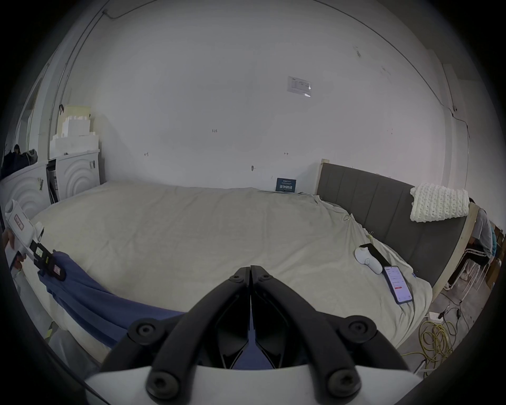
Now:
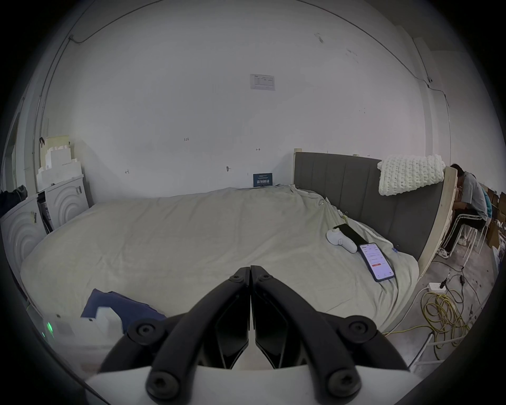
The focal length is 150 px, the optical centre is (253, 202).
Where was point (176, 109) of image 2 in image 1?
[208, 98]
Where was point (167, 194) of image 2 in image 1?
[185, 184]
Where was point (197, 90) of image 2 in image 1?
[232, 83]
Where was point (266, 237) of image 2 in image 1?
[296, 247]
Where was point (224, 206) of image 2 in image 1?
[248, 206]
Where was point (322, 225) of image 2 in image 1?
[349, 242]
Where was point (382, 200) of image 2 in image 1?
[409, 225]
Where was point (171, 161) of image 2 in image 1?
[195, 151]
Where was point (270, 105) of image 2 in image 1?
[304, 111]
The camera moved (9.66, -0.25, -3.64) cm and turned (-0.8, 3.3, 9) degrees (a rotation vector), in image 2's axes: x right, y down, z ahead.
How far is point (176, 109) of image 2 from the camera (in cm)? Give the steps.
Match in image 1: (208, 98)
Lens distortion: too large to triangulate
Depth by eye: about 99.4 cm
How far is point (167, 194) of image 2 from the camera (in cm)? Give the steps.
Match in image 1: (185, 184)
Lens distortion: too large to triangulate
Depth by eye: about 120.9 cm
